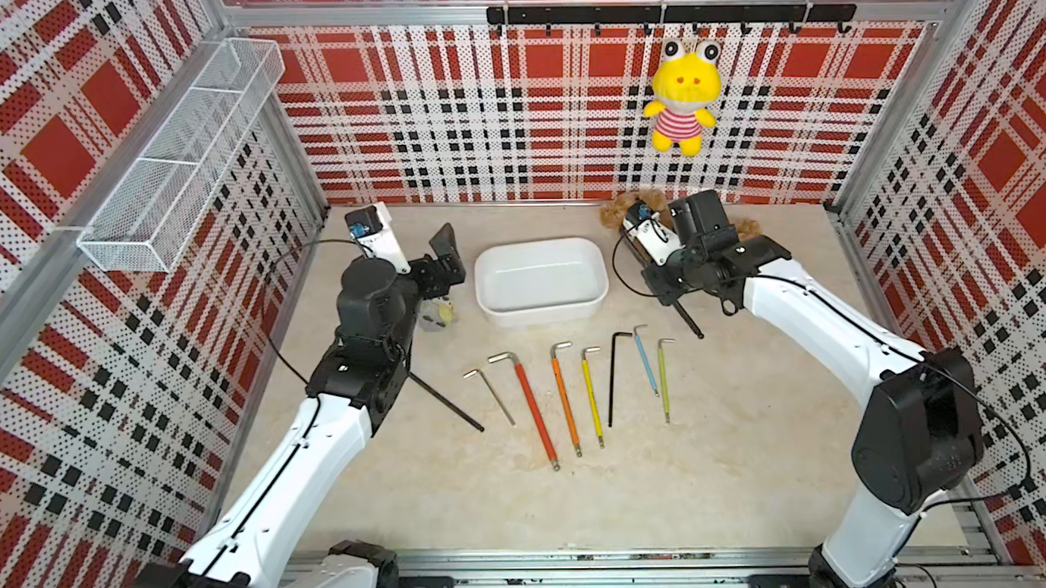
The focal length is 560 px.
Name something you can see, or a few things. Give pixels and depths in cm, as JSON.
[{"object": "orange handled hex key", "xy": [565, 398], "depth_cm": 94.3}, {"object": "red handled hex key", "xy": [525, 385], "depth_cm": 95.7}, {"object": "yellow handled hex key", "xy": [591, 389], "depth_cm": 95.5}, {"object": "yellow frog plush toy", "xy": [686, 80], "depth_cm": 92.9}, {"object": "small silver hex key", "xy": [475, 371], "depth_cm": 97.7}, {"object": "long black hex key", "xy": [411, 374], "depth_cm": 97.7}]
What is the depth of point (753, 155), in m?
1.200
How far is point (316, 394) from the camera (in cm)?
54.7
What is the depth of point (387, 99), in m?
1.073
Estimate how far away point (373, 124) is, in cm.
113.1
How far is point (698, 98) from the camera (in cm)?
94.8
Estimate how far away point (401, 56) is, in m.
1.003
